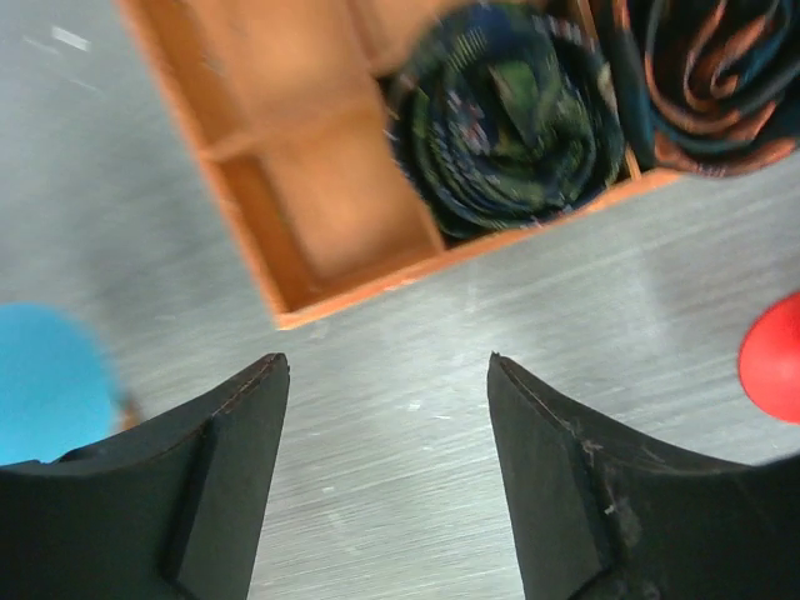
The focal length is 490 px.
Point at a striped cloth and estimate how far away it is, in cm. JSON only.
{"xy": [504, 131], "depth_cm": 18.5}
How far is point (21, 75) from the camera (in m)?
0.28
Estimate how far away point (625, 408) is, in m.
0.27
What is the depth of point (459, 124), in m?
0.18
